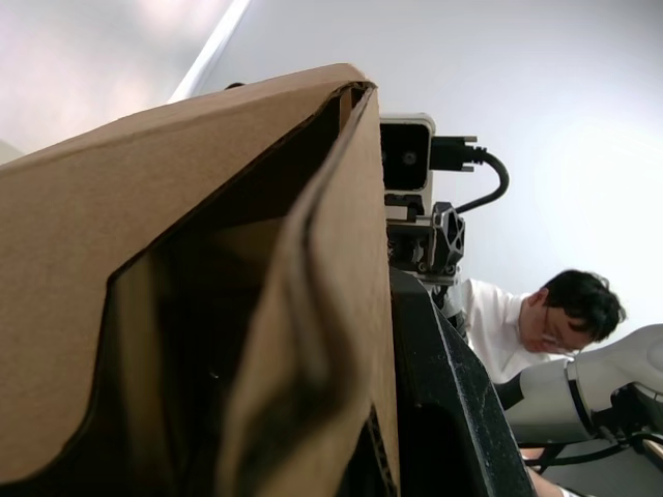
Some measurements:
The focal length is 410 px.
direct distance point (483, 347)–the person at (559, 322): 19.0 centimetres
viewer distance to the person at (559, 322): 96.9 centimetres
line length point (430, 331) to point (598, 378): 34.2 centimetres
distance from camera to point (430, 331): 6.7 centimetres
